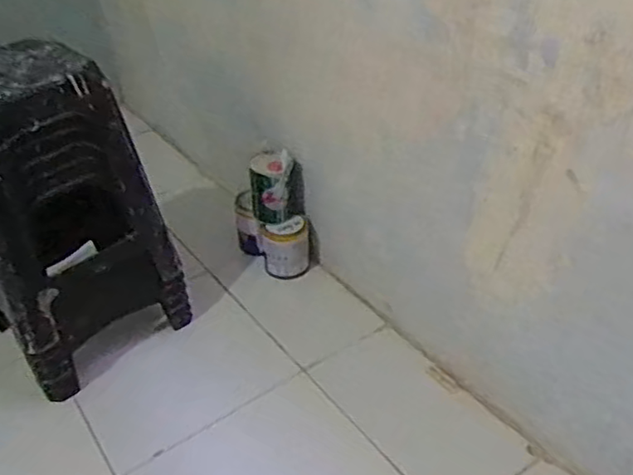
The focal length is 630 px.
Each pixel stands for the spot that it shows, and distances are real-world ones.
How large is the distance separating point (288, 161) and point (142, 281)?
0.41 meters

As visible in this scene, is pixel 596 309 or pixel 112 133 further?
pixel 112 133

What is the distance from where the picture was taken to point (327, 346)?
136.3 cm

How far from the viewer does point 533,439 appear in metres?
1.15

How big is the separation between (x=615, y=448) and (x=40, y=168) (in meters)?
1.04

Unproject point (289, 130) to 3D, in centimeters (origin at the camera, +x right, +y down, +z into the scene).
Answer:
(-6.7, -26.8, 159.6)

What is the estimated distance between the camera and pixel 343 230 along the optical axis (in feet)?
4.74

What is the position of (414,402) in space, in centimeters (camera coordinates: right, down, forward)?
(19.8, 33.5, 130.2)

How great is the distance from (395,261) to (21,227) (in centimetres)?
73.5

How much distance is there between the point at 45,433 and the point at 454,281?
0.79 metres

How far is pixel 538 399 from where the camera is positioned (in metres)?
1.13

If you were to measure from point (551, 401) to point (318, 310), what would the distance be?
52.8 centimetres

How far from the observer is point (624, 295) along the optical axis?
0.89 metres

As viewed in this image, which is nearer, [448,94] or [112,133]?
[448,94]

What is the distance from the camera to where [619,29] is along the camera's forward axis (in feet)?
2.35

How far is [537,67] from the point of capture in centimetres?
83.0

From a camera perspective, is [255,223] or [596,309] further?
[255,223]

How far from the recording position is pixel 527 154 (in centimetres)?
89.7

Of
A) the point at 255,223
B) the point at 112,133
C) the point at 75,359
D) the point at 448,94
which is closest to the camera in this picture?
the point at 448,94

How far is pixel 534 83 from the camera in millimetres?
847

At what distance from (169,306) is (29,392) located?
1.072 feet

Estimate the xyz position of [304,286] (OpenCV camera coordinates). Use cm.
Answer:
(-3.0, 11.5, 150.1)

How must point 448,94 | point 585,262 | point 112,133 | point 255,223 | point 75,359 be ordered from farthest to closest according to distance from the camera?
point 255,223, point 75,359, point 112,133, point 448,94, point 585,262
